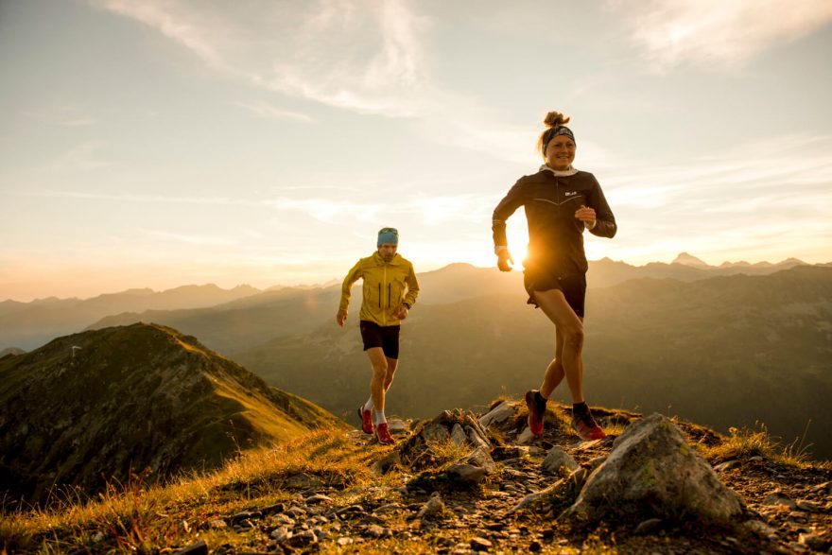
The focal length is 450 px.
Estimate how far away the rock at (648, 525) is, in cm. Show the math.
Endpoints: (634, 531), (662, 521)
Physical size ≈ 20.6 cm
Size in pixels = sqrt((662 - 634)^2 + (531 - 521)^2) = 30 px
Distance = focal length * physical size / size in pixels = 450 * 20.6 / 30 = 309.0 cm
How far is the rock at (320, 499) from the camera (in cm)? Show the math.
Endpoints: (304, 501), (331, 498)
Physical size ≈ 27.0 cm
Size in pixels = sqrt((331 - 304)^2 + (501 - 498)^2) = 27 px
Distance = focal length * physical size / size in pixels = 450 * 27.0 / 27 = 450.0 cm
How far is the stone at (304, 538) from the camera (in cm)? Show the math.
Endpoints: (289, 544), (315, 535)
Physical size ≈ 20.6 cm
Size in pixels = sqrt((315 - 289)^2 + (544 - 535)^2) = 28 px
Distance = focal length * physical size / size in pixels = 450 * 20.6 / 28 = 331.1 cm
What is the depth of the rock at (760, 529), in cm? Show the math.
Endpoints: (747, 520), (776, 536)
Physical size ≈ 22.9 cm
Size in pixels = sqrt((776 - 747)^2 + (536 - 520)^2) = 33 px
Distance = focal length * physical size / size in pixels = 450 * 22.9 / 33 = 312.3 cm
